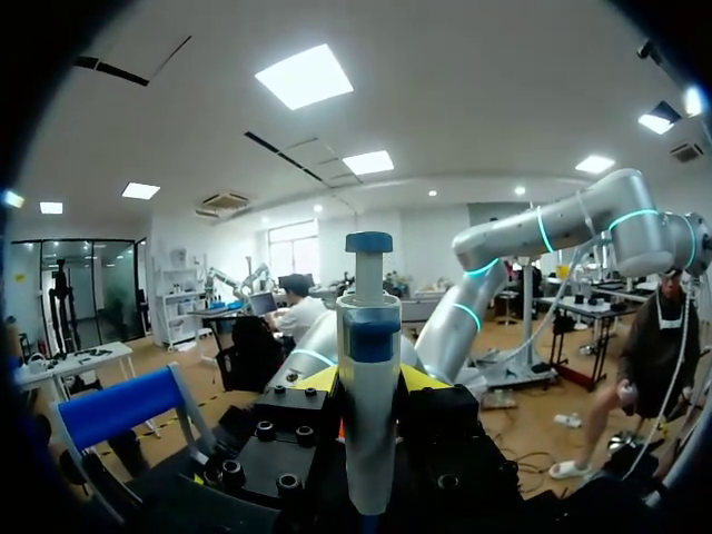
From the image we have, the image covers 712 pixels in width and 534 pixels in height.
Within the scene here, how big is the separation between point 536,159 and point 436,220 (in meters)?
2.81

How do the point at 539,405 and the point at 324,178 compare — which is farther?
the point at 324,178

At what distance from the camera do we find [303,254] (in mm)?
5873

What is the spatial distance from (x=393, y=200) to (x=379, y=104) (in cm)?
295.5

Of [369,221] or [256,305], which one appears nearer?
[256,305]

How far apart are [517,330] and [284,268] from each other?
5.54 metres

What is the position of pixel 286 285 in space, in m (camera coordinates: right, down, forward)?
(-0.709, 0.063, 1.993)

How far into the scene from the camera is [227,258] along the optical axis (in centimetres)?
501.7

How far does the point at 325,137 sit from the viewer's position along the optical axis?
2226 mm

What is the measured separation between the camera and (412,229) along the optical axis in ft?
17.12

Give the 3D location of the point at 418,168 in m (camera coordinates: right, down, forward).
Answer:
(0.783, -1.665, 3.256)

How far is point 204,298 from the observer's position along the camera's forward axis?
4.11 meters

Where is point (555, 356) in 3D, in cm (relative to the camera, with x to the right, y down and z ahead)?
(226.8, 94.5, 205.6)

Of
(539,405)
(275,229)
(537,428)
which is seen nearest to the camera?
(537,428)

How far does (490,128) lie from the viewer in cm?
197.2

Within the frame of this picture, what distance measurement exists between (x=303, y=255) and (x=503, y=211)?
505.3 cm

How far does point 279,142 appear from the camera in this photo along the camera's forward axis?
7.118 ft

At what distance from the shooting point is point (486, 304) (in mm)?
447

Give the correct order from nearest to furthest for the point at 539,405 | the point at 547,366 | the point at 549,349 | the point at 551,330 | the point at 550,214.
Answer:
the point at 550,214 → the point at 539,405 → the point at 547,366 → the point at 549,349 → the point at 551,330

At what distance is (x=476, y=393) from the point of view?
144.8 cm

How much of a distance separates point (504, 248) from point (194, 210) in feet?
16.57

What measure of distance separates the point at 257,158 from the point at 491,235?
287.3 centimetres
